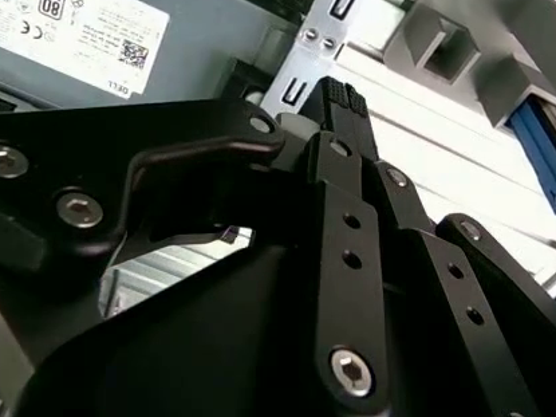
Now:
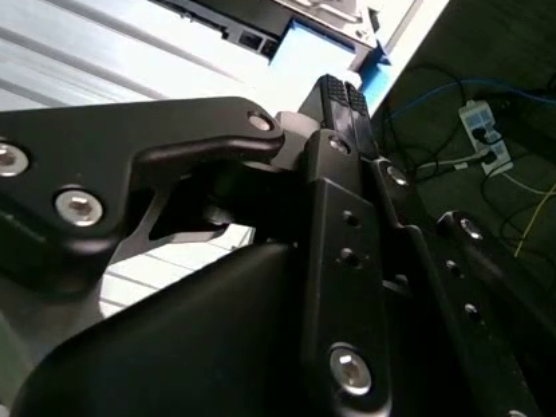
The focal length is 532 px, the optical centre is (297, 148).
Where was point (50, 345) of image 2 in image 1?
on the gripper
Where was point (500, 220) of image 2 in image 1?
out of view
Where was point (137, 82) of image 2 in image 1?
hidden
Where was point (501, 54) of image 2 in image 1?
out of view
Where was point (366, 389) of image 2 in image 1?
on the gripper
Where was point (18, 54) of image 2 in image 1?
hidden
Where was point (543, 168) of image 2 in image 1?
out of view
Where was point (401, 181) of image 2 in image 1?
on the gripper
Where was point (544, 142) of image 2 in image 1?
out of view
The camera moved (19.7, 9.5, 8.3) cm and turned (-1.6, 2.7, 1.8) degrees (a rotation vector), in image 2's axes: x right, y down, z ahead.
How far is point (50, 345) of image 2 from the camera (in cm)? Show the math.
In image 1: it moves with the camera, so can't triangulate
Depth ≈ 6.5 cm
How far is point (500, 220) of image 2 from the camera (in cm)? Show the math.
In image 1: out of view, so can't triangulate
Depth ≈ 156.1 cm
